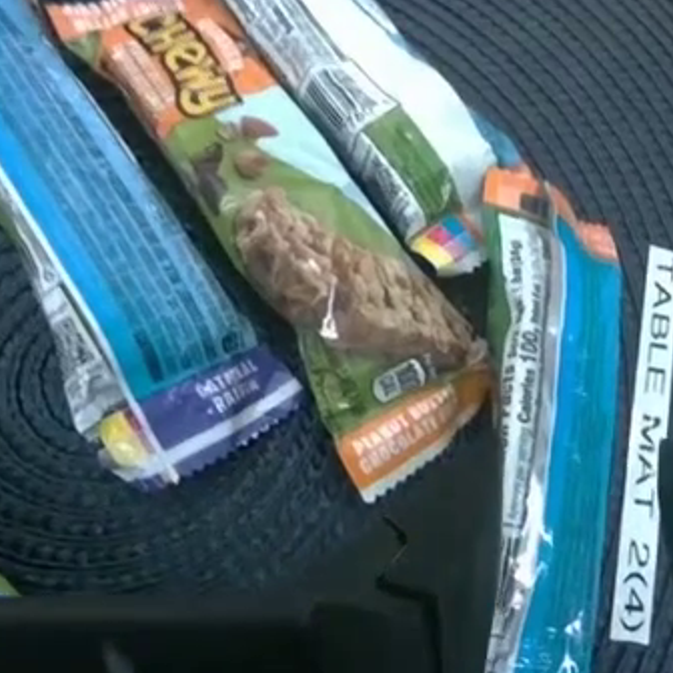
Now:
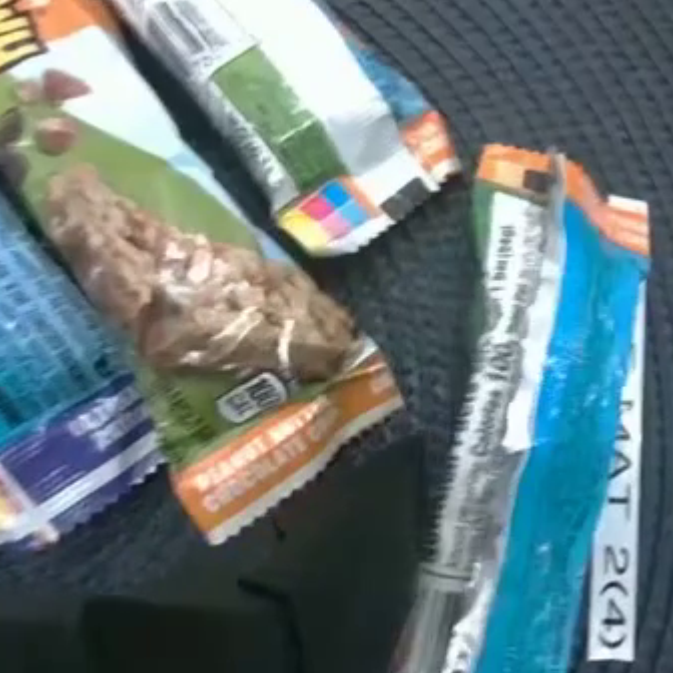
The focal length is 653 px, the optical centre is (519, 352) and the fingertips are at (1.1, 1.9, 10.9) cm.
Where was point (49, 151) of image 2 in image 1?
[245, 176]
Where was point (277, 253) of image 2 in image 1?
[415, 268]
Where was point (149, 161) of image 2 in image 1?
[325, 188]
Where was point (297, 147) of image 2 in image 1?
[428, 186]
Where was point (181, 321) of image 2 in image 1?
[350, 312]
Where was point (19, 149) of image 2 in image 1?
[218, 173]
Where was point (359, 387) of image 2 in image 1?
[472, 382]
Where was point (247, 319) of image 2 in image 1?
[399, 315]
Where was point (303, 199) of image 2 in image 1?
[429, 228]
